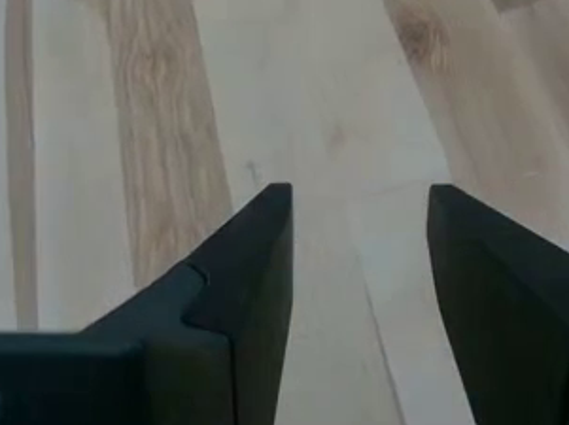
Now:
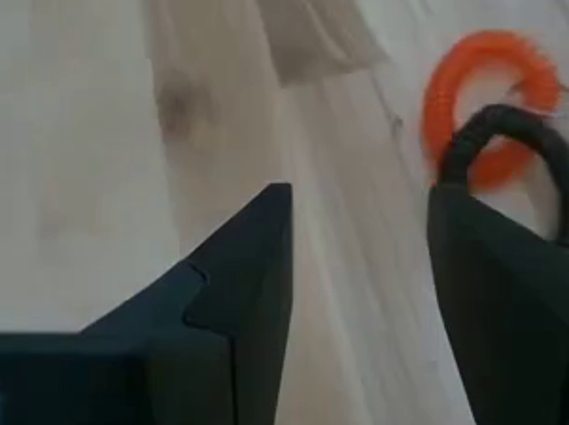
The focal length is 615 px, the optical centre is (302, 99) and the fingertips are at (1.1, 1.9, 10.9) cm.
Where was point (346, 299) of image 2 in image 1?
out of view
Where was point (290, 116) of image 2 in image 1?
[510, 34]
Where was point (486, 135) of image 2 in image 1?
out of view
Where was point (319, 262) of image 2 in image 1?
[557, 144]
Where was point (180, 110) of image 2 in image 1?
[418, 39]
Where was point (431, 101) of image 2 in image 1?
out of view
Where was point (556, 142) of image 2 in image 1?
out of view
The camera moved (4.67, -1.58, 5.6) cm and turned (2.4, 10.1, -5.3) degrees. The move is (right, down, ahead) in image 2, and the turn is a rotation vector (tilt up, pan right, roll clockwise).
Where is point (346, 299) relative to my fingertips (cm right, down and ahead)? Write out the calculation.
In image 1: out of view, so can't triangulate
Depth ≈ 18.1 cm
Right of the camera = (x - centre x) * depth / focal length = (346 - 302) * 18.1 / 615 = 1.3 cm
Down from the camera = (y - centre y) * depth / focal length = (299 - 99) * 18.1 / 615 = 5.9 cm
Offset = (right, down, depth) - fingertips = (1.3, 5.9, 18.1) - (1.1, 1.9, 10.9) = (0.2, 4.0, 7.2) cm
Between the fingers? no
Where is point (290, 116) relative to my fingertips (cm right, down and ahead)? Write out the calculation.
In image 1: (510, 34)
Lens distortion: small
Corrected for the turn = (510, 34) rotated by (-2.4, -10.1, 5.3) degrees = (398, 76)
Disparity in x = 398 - 290 = 108 px
Pixels from centre = 398 - 302 = 96 px
Depth = (focal length * move right - pixels from centre * move ahead) / disparity = (615 * 4.67 - 96 * 5.6) / 108 = (2872.05 - 537.6) / 108 = 2334.45 / 108 = 21.6 cm
Right of the camera = (x - centre x) * depth / focal length = (290 - 302) * 21.6 / 615 = -0.4 cm
Down from the camera = (y - centre y) * depth / focal length = (116 - 99) * 21.6 / 615 = 0.6 cm
Offset = (right, down, depth) - fingertips = (-0.4, 0.6, 21.6) - (1.1, 1.9, 10.9) = (-1.5, -1.3, 10.7) cm
Between the fingers? no
